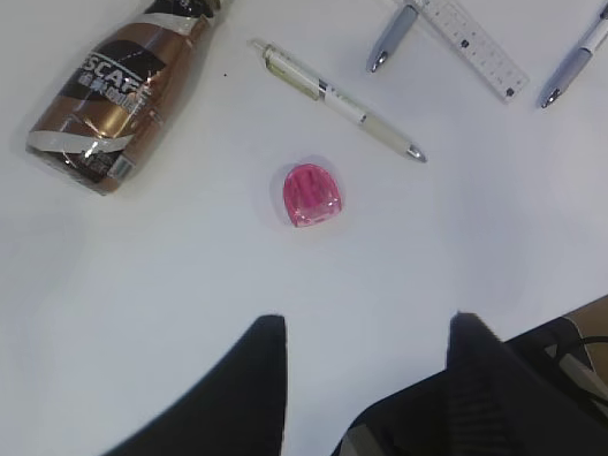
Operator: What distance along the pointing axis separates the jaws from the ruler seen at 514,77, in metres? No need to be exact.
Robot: 0.33 m.
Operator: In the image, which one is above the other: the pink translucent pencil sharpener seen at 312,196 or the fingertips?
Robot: The pink translucent pencil sharpener seen at 312,196.
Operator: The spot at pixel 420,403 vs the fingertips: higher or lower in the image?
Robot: Lower.
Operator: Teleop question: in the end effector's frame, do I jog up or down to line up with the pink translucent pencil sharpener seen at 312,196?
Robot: Down.
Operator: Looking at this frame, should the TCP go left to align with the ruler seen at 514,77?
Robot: No.
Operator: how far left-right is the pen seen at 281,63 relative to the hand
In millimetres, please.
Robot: 58 mm to the left.
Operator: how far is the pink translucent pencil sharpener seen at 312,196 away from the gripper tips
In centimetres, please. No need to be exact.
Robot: 27 cm.
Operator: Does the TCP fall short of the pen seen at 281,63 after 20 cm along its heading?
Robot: Yes.
